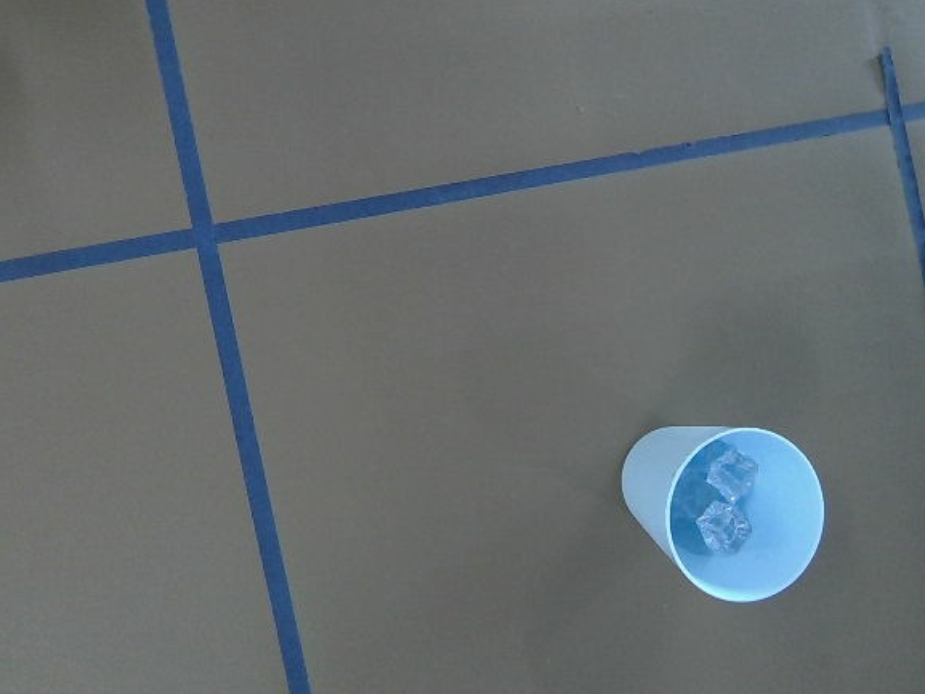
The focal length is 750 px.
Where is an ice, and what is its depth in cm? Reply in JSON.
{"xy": [722, 524], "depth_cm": 37.2}
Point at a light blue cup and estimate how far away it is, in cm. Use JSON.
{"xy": [786, 500], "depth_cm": 35.8}
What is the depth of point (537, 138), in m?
0.403
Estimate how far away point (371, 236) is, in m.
0.386
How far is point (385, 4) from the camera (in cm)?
39.0
